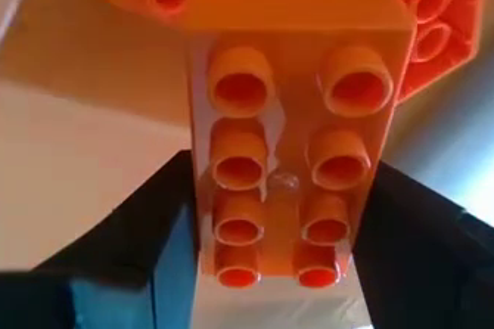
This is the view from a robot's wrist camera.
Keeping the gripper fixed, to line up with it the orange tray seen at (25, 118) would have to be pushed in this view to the right.
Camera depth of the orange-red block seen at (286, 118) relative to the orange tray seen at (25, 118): closer.
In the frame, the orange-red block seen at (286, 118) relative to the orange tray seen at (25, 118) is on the right.
